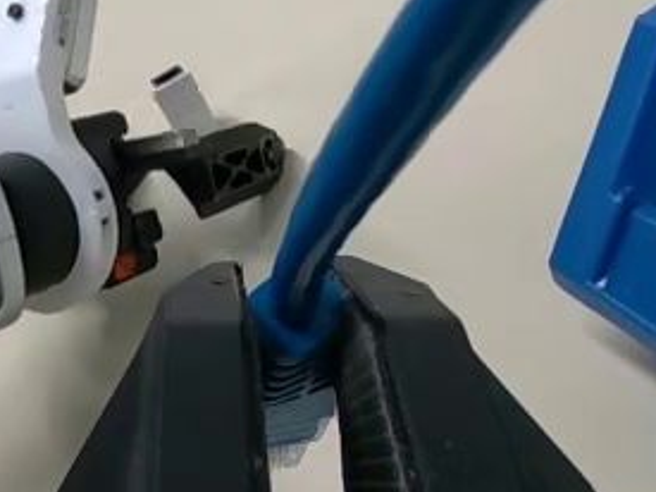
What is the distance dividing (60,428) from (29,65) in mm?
125

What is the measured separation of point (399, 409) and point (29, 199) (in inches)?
9.18

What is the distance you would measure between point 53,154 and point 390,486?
0.243 m

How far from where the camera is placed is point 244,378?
0.072 meters

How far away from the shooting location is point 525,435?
0.231 ft

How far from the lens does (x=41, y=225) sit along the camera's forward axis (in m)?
0.283

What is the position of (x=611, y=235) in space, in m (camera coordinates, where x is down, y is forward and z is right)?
(-0.003, 0.218, 0.062)

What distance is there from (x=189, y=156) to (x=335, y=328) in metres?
0.253

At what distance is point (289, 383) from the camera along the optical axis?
94 millimetres

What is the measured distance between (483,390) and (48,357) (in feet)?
0.990

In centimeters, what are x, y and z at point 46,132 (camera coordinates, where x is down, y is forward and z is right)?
(-3.6, 28.7, -8.8)

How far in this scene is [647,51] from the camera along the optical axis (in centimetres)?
21.5

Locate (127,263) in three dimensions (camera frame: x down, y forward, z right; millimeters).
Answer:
(6, 329, -71)

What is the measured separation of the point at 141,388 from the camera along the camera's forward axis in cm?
7.0

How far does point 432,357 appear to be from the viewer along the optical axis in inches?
3.01

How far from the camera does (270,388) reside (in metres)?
0.095

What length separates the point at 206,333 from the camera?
0.075m
